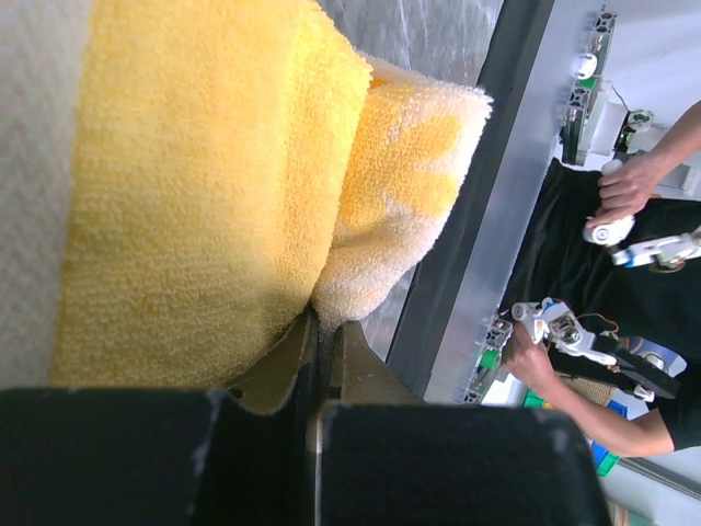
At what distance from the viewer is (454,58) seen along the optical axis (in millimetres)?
211

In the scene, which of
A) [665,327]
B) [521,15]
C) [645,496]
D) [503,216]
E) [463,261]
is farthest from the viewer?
[645,496]

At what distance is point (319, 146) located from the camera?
0.103 meters

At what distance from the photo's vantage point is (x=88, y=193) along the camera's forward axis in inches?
2.76

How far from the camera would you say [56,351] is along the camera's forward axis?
78 mm

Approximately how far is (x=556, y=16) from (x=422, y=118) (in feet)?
1.189

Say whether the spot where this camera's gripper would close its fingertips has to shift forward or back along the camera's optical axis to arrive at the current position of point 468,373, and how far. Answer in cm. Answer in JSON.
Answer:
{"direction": "forward", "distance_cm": 52.6}

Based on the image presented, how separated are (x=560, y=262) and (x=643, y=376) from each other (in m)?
0.293

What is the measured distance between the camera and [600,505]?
29 mm

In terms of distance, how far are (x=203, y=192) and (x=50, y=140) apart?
0.084 ft

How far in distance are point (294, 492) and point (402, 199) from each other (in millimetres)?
79

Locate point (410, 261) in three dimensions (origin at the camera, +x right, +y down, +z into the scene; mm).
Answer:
(18, -1, 129)

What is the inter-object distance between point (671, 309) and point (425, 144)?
103.7 centimetres

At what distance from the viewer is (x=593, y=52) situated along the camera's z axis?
692mm

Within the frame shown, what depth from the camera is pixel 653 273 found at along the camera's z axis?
2.964ft

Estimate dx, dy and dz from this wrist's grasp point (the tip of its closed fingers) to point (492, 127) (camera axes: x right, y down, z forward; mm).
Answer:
(108, -116, 154)

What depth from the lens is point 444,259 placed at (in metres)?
0.305

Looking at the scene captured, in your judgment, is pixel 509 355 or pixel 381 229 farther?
pixel 509 355

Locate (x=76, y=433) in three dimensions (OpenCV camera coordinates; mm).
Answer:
(-20, 13, 32)

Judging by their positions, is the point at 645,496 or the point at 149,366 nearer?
the point at 149,366

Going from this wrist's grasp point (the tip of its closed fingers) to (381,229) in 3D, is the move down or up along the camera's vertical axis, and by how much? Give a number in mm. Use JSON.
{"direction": "up", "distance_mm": 28}

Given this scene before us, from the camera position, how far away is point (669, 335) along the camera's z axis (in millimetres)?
907

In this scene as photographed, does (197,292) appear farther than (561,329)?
No

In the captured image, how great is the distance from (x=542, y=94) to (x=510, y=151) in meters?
0.106

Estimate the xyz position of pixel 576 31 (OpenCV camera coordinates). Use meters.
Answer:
(0.278, -0.287, 0.518)

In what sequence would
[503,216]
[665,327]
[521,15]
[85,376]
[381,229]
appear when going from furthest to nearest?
[665,327] > [503,216] > [521,15] > [381,229] > [85,376]

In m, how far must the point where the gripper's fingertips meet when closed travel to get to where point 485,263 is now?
0.353
